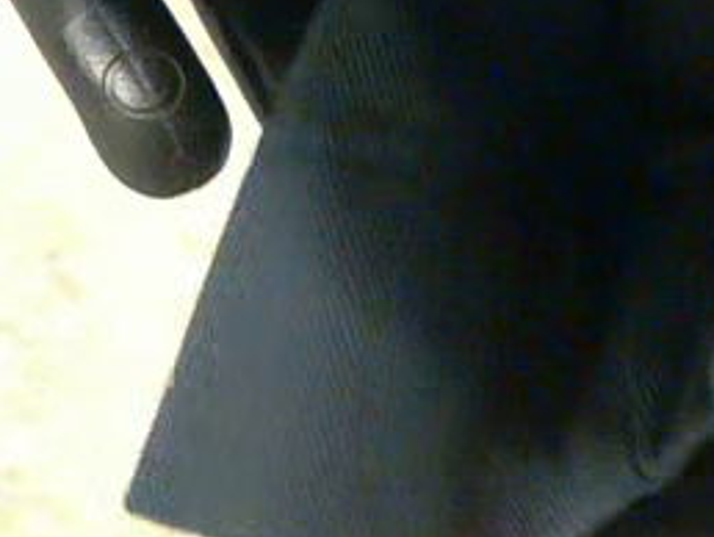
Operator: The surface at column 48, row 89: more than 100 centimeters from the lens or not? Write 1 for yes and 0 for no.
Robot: 0
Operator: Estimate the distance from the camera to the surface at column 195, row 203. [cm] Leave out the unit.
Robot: 66.3
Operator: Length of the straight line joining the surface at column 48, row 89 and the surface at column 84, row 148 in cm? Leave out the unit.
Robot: 3.8
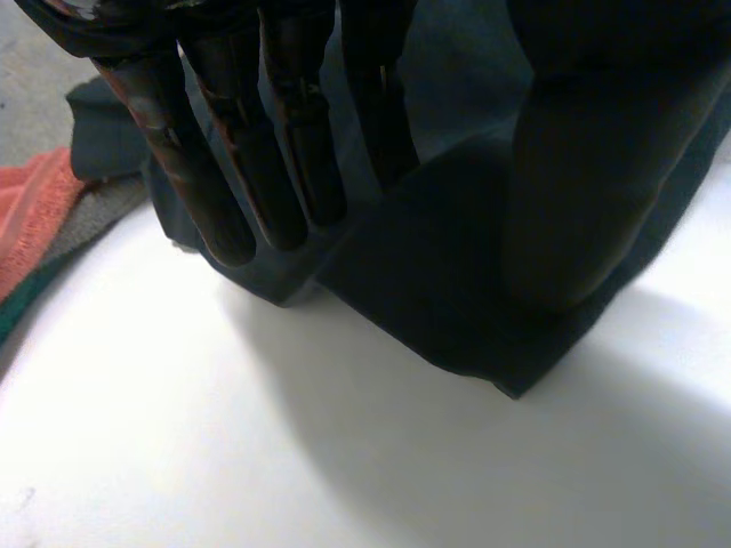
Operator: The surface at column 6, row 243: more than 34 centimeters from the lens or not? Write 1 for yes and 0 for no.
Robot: 0
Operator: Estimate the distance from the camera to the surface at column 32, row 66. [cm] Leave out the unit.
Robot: 54.4
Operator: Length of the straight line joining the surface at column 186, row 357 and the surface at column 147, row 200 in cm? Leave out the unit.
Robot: 19.6
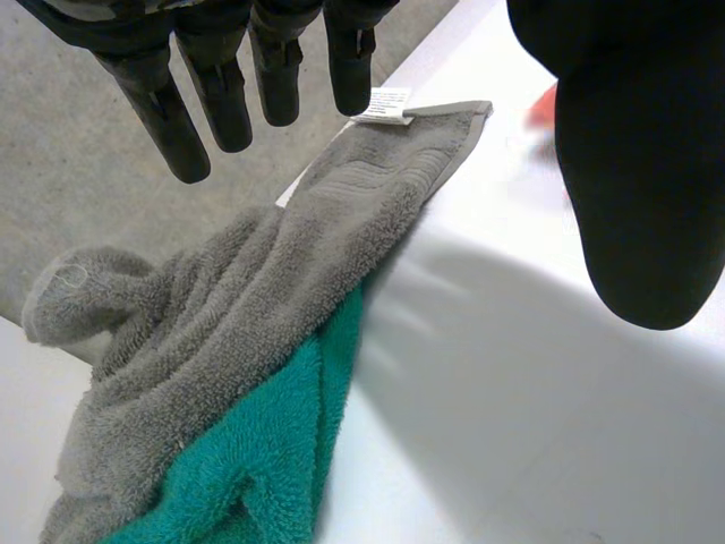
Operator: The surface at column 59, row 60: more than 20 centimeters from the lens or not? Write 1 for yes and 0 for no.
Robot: 1
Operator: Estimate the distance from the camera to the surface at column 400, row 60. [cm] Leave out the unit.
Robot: 62.9
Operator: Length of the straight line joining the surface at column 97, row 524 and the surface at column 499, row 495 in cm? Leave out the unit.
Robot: 19.6
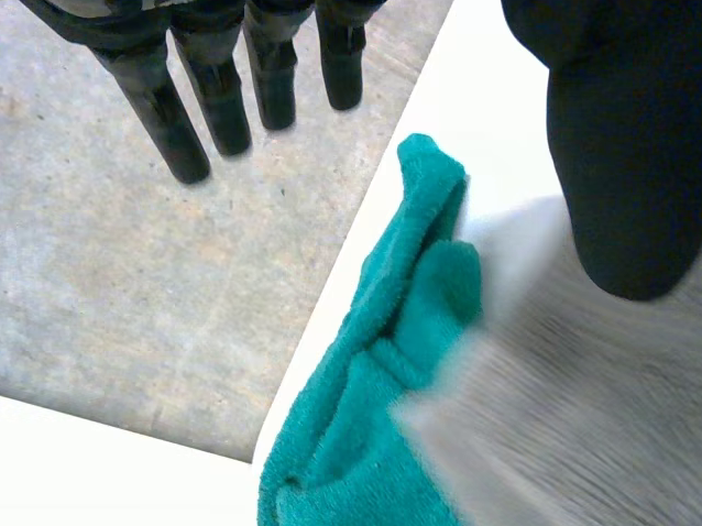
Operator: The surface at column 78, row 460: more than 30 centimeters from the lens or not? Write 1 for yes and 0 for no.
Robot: 1
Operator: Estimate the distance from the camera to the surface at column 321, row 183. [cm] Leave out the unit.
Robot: 55.7
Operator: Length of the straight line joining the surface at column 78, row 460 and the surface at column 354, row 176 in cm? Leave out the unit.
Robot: 45.8
